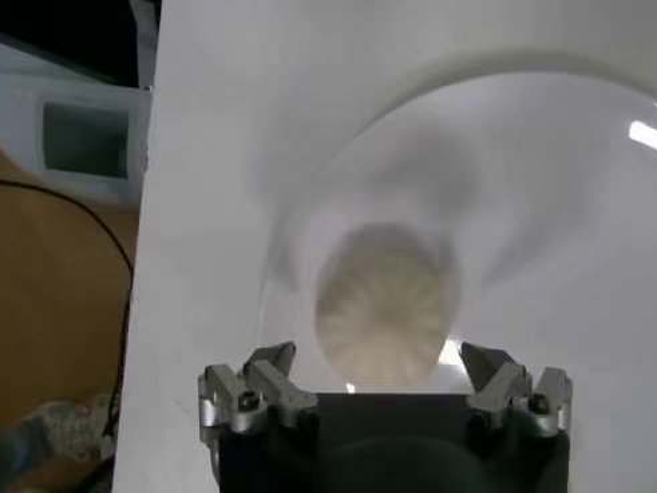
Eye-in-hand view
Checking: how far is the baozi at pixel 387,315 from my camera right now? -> 22.8 centimetres
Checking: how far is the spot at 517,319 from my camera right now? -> 26.6 centimetres
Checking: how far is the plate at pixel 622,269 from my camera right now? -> 25.6 centimetres
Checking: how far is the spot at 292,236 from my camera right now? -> 26.3 centimetres
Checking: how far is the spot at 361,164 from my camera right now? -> 25.8 centimetres
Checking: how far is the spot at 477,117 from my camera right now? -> 25.1 centimetres
